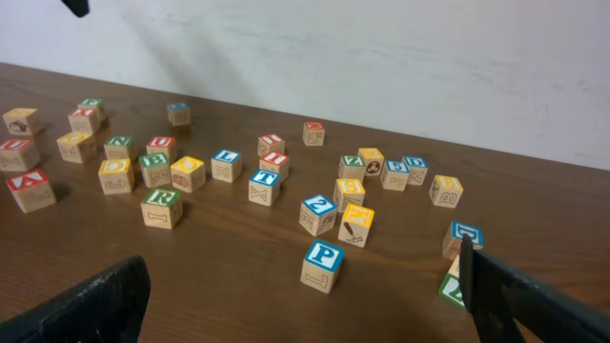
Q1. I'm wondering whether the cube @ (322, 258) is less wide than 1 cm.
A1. Nope.

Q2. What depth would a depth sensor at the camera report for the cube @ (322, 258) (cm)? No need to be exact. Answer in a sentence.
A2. I'd estimate 28 cm.

